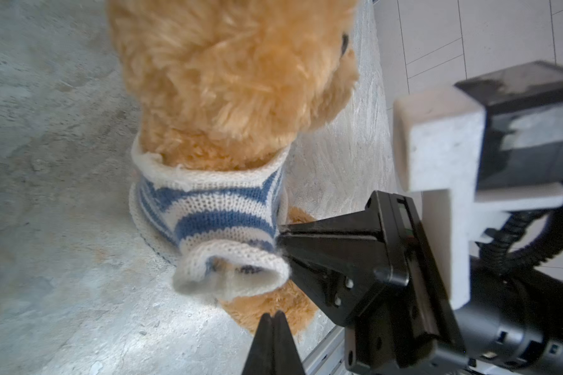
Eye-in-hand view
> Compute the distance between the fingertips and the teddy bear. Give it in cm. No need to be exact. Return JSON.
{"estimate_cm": 9}
